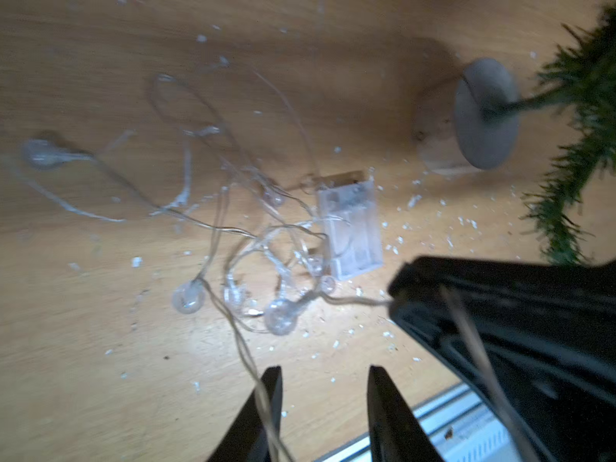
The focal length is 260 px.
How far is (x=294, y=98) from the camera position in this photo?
218mm

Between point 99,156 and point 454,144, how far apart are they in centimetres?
27.6

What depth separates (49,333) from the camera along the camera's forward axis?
0.572ft

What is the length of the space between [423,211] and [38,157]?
315mm

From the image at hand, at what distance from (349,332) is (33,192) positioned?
0.849ft

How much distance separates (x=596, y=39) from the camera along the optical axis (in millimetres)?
117

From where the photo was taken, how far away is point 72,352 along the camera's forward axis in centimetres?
18.0

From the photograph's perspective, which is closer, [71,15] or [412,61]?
[71,15]

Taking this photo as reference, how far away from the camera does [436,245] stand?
0.970 feet

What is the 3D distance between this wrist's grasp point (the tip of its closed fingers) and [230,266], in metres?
0.137

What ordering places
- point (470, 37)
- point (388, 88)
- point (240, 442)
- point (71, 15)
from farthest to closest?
point (470, 37), point (388, 88), point (71, 15), point (240, 442)

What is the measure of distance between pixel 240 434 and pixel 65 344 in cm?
18.5

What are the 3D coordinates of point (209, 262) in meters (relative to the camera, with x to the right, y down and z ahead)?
(-0.076, 0.023, 0.206)

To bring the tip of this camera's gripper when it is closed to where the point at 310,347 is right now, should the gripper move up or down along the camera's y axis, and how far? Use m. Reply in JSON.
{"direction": "down", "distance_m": 0.053}

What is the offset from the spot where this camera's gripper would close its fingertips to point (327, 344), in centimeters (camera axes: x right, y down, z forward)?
(1.5, 5.3, 15.9)

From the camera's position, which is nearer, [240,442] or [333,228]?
[240,442]

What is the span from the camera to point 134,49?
17.6cm

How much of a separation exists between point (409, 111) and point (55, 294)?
1.050 ft

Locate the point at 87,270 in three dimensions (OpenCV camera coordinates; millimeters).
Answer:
(-145, 25, 178)

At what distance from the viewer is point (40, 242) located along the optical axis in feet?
0.553

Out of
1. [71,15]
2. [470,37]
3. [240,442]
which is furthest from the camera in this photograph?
[470,37]

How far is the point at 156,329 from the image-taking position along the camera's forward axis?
0.645ft

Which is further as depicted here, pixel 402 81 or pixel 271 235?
pixel 402 81

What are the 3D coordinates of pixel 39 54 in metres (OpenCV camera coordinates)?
(-0.156, -0.096, 0.161)

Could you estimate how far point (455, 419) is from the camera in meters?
0.334

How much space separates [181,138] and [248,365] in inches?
7.07

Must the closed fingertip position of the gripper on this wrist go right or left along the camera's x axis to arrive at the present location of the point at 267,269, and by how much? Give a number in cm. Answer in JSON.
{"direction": "left", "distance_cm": 3.9}
